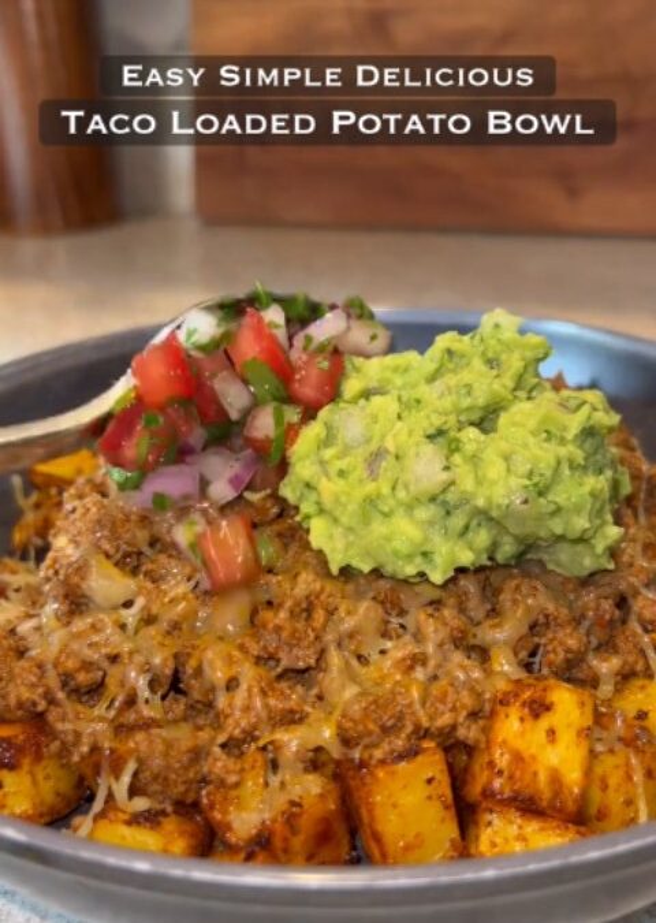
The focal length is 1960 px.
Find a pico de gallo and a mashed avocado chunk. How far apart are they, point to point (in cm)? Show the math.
Pico de gallo: pixel (230, 412), depth ≈ 42.2 cm
Mashed avocado chunk: pixel (461, 461), depth ≈ 39.2 cm
Difference in the image plane ≈ 4.9 cm
Depth difference = 42.2 - 39.2 = 3.0 cm
Total distance = √(difference in the image plane² + depth difference²) = √(4.9² + 3.0²) = 5.7 cm
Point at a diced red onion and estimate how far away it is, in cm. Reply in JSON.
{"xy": [168, 484], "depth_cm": 41.9}
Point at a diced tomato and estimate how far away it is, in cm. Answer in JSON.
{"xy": [230, 551], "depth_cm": 40.4}
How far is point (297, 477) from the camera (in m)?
0.406
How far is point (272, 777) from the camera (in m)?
0.374
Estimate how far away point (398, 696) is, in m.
0.379
